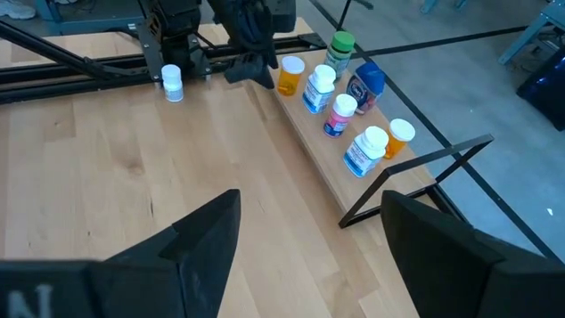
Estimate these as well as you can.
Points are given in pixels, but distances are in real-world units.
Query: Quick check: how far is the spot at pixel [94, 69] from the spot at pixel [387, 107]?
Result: Roughly 185.6cm.
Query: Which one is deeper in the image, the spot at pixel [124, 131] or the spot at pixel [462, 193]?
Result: The spot at pixel [462, 193].
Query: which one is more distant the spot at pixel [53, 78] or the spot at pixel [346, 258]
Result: The spot at pixel [53, 78].
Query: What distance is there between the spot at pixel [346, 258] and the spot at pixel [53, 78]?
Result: Roughly 64.7cm.
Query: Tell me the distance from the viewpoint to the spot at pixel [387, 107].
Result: Roughly 202.7cm.
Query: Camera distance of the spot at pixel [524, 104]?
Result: Roughly 236.3cm.
